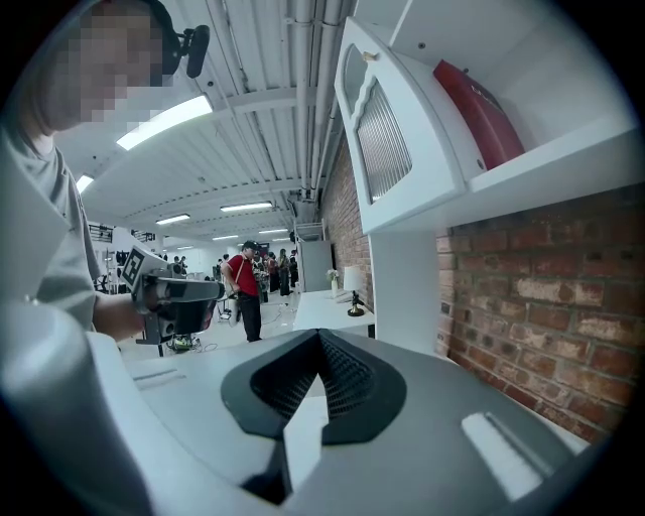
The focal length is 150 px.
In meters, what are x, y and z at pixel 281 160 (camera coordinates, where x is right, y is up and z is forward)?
(-0.699, 1.626, 2.331)

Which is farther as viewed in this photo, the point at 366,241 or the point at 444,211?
the point at 366,241

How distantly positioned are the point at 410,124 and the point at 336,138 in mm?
1828

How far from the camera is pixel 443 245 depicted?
1.514 feet

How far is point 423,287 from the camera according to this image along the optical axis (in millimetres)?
419

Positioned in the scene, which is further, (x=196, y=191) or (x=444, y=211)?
(x=196, y=191)

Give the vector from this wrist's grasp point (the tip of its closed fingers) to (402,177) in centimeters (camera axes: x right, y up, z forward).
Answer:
(14.0, 18.0, 11.2)

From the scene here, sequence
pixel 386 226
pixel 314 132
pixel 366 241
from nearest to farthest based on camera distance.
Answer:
pixel 386 226
pixel 366 241
pixel 314 132

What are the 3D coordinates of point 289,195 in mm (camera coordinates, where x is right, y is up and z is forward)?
(-793, 1464, 3525)

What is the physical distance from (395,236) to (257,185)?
3.297 metres

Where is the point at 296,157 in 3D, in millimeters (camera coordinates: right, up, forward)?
(-429, 1644, 2294)

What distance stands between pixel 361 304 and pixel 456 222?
98.2 centimetres

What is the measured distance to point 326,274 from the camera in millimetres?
2486

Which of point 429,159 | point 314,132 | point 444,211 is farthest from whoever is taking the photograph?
point 314,132

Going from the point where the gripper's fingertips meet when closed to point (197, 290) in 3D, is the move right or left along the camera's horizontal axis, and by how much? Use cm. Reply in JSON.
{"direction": "left", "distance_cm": 16.8}

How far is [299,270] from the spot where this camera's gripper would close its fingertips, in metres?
2.472

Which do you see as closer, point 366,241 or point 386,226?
point 386,226

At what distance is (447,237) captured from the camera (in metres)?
0.440

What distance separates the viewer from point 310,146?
1.644m

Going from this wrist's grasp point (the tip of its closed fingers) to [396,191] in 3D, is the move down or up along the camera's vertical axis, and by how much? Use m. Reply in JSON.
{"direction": "up", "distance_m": 0.162}

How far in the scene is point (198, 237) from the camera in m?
3.672

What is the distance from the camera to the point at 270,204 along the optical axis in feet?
10.464

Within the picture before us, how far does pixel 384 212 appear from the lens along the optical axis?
28.8cm

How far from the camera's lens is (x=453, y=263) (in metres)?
0.428

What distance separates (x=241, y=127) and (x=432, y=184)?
7.555 feet

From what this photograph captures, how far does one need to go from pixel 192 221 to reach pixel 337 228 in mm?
4224

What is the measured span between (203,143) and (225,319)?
3.377 m
